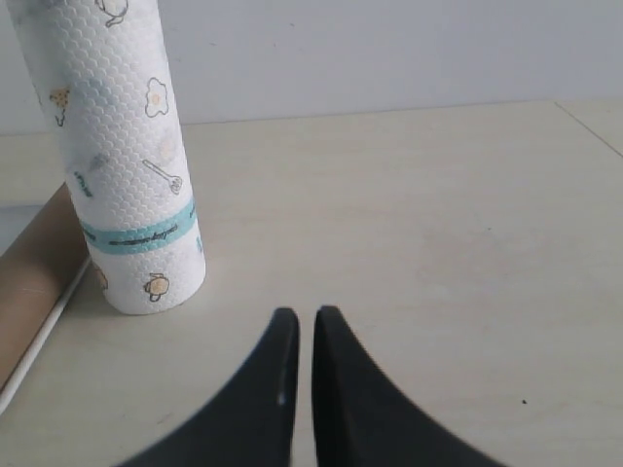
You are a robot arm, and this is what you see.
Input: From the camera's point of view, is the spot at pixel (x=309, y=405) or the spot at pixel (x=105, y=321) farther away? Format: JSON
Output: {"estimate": "spot at pixel (x=105, y=321)"}
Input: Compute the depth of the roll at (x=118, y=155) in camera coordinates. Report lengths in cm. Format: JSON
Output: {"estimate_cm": 30.1}
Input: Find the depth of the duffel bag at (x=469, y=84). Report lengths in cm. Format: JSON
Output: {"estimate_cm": null}
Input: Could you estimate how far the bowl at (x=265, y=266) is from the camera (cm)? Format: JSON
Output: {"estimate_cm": null}
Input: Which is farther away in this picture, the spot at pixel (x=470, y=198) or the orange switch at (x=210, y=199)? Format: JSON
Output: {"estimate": null}
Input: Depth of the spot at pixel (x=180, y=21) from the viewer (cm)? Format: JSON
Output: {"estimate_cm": 59.8}
